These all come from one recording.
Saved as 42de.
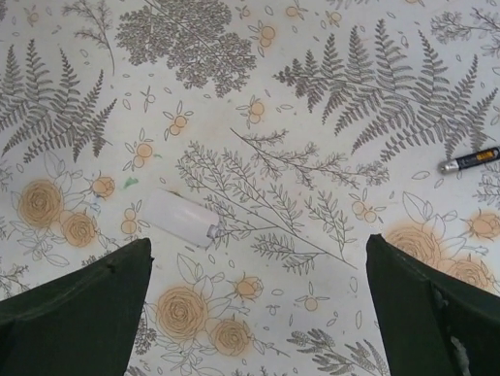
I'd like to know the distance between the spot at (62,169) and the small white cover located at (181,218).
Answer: approx. 4.4 in
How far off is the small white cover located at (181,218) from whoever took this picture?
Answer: approx. 11.3 in
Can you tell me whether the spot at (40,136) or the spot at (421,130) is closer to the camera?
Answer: the spot at (421,130)
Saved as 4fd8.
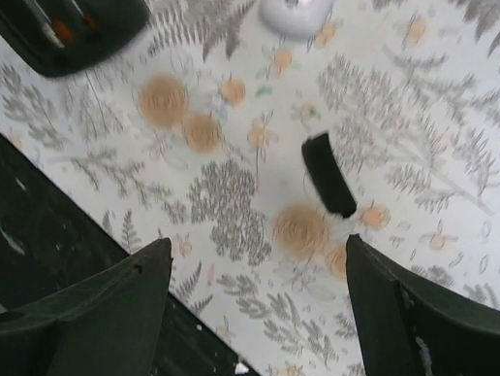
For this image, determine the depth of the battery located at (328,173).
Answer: approx. 10.7 in
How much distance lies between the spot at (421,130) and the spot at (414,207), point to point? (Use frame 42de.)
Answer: approx. 2.2 in
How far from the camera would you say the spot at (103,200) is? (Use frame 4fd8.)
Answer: approx. 12.5 in
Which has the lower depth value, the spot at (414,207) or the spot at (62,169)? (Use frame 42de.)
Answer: the spot at (414,207)
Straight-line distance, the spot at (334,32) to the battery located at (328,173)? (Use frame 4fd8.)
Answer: approx. 3.9 in
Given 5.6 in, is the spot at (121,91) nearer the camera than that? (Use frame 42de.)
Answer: no
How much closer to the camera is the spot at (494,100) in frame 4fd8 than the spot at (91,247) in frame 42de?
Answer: 2.0 in
